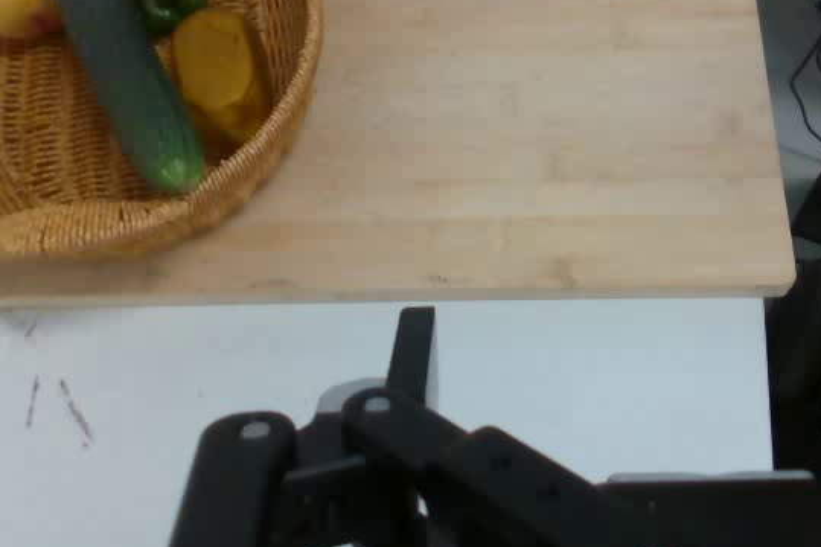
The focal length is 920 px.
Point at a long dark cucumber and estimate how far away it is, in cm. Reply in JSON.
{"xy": [113, 44], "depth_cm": 48.8}
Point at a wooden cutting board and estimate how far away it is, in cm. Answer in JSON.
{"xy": [532, 90], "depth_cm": 59.2}
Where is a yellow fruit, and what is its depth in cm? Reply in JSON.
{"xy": [23, 0], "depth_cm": 56.3}
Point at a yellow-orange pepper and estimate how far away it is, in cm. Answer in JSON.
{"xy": [220, 69], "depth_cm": 52.8}
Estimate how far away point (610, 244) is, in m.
0.543
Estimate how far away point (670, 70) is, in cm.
59.7
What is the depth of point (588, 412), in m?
0.498
